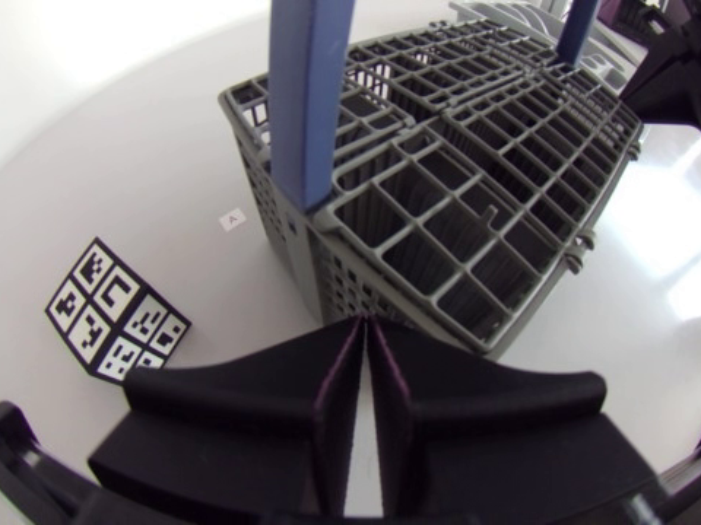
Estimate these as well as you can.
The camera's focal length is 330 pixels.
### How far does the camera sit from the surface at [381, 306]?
106 millimeters

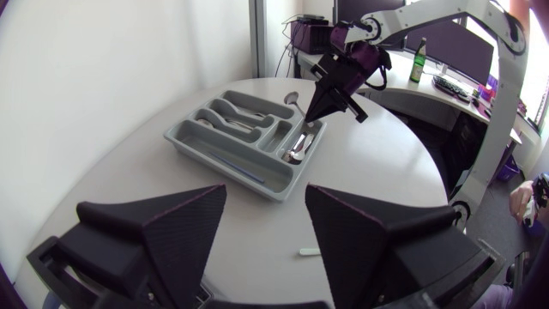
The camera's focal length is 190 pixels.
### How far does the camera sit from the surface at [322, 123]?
523 millimeters

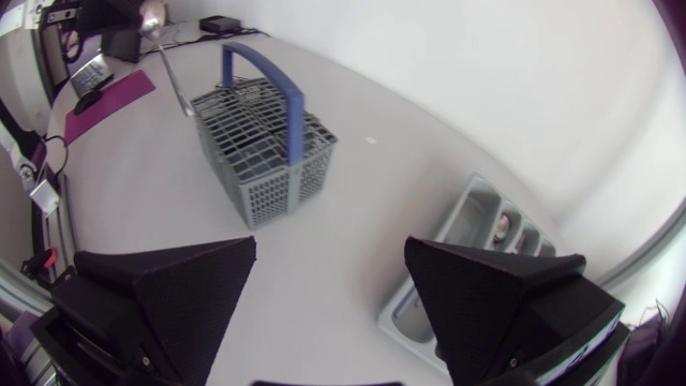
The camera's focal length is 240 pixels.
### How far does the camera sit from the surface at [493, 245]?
394 millimeters

